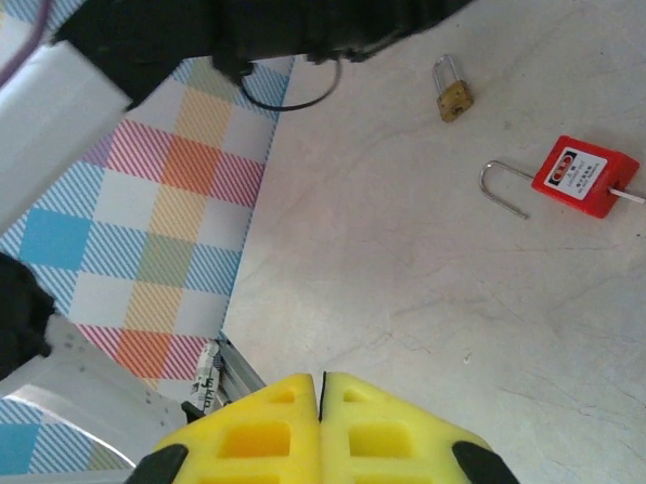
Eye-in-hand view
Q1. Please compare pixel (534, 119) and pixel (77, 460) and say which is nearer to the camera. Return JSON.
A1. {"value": "pixel (534, 119)"}

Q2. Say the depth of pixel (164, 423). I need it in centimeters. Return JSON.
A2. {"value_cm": 42.6}

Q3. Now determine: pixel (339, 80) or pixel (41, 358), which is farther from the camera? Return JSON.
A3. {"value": "pixel (339, 80)"}

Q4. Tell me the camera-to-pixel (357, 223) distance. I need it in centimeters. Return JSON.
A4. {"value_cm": 49.0}

